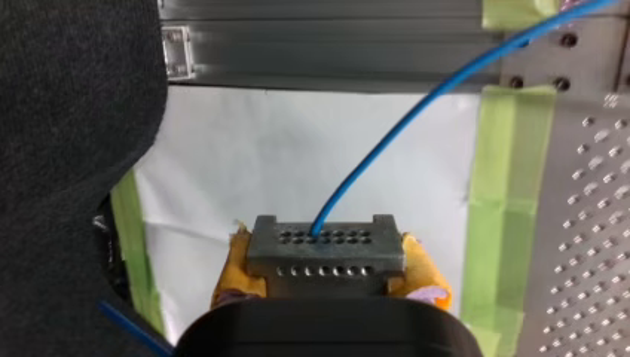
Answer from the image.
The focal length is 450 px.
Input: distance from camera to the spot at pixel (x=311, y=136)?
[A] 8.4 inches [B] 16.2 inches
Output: B
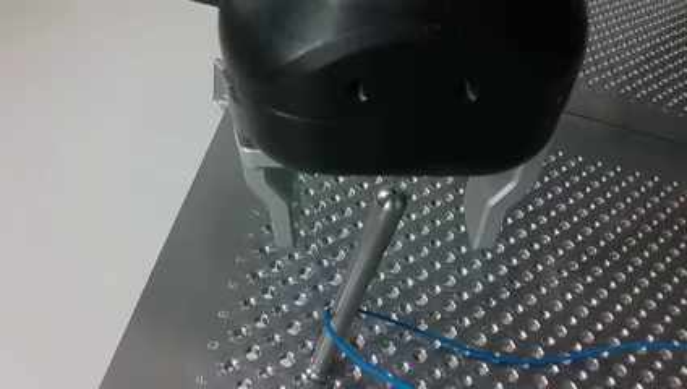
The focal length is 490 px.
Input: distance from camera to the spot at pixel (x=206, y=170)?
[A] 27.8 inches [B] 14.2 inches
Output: B
